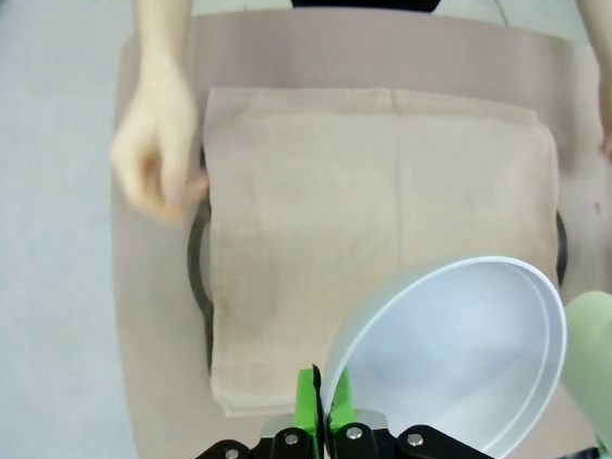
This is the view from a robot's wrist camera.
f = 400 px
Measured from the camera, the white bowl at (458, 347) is 16.2 cm away.
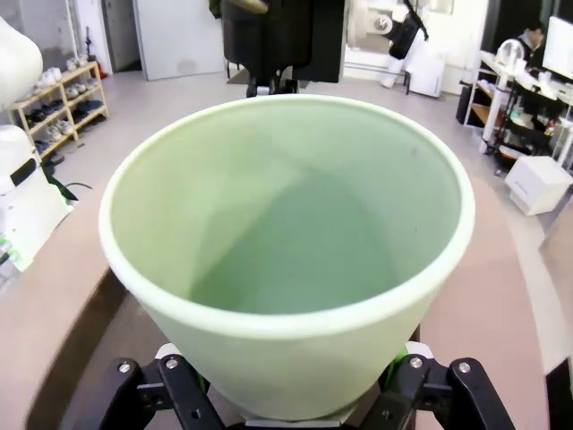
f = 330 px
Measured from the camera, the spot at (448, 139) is 240.8 cm away.
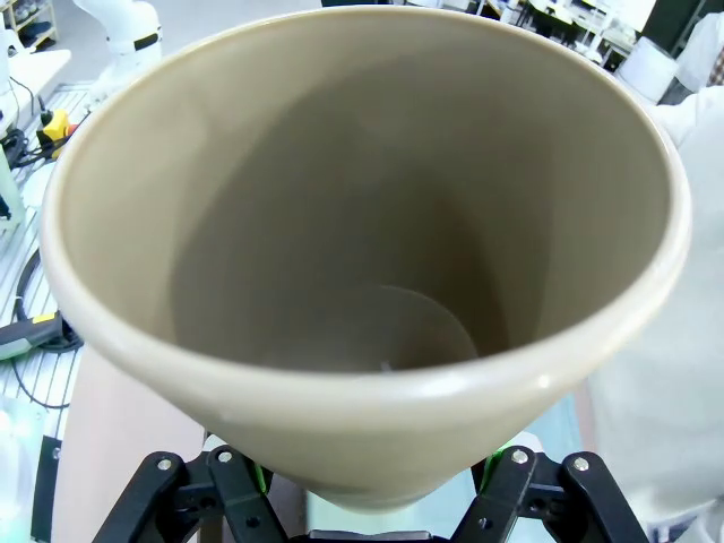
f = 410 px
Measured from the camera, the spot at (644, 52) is 203.4 cm away.
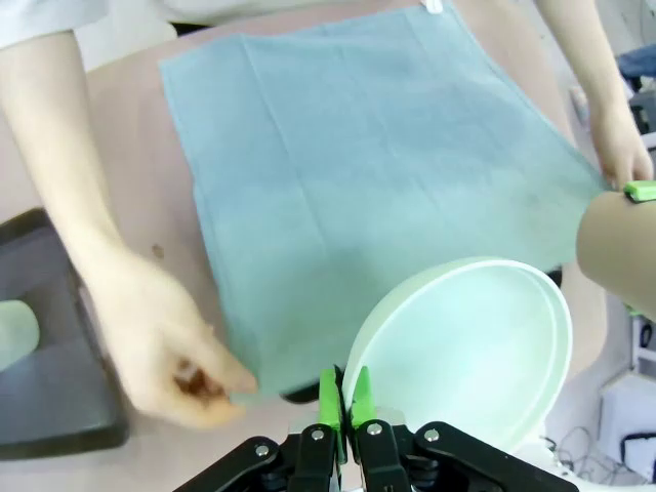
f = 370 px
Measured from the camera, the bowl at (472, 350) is 16.4 cm away.
